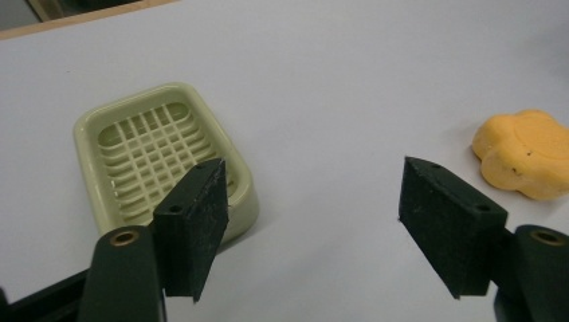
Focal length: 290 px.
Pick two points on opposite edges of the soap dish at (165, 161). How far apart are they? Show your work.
Actual size ~ 8.7 cm
Opposite edges: (87, 193), (237, 153)
Apparent size = sqrt((237 - 87)**2 + (193 - 153)**2) = 155 px
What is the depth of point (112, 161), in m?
0.192
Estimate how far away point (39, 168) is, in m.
0.209
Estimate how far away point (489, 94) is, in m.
0.263
